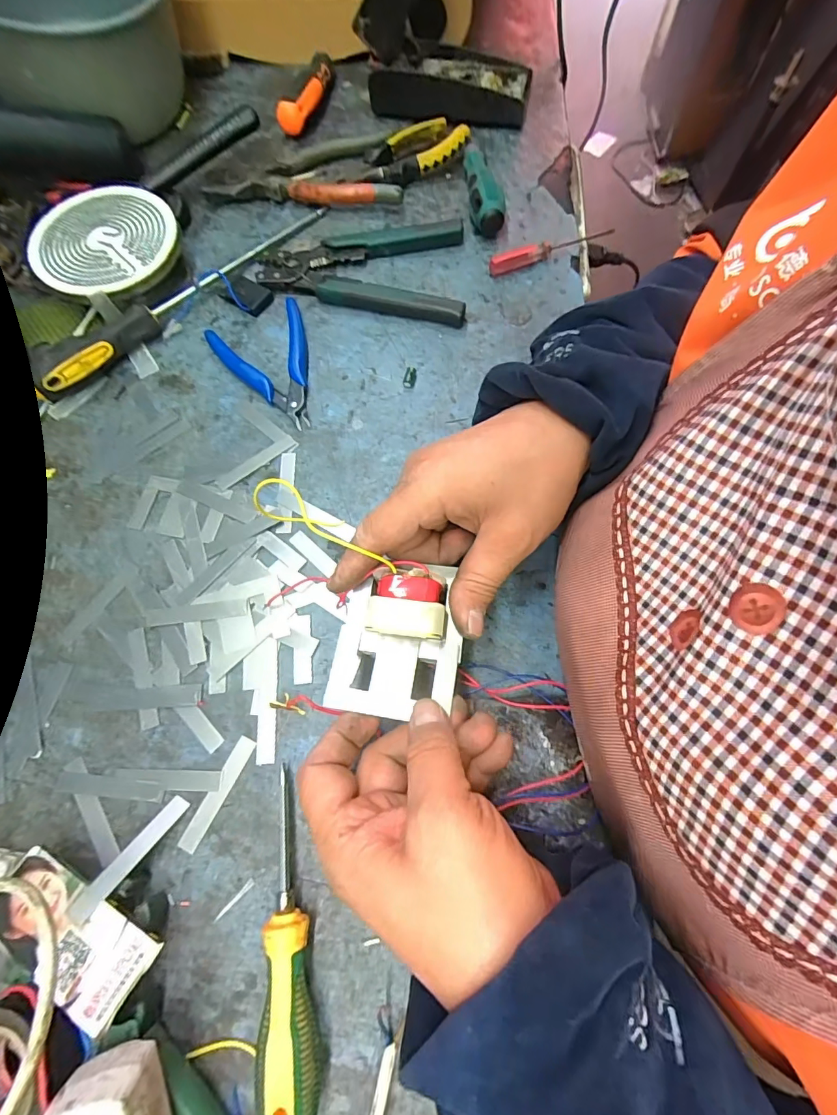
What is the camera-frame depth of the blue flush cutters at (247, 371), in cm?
37.8
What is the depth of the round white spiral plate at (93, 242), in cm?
39.2
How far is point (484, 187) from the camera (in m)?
0.420
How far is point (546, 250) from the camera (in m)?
0.409
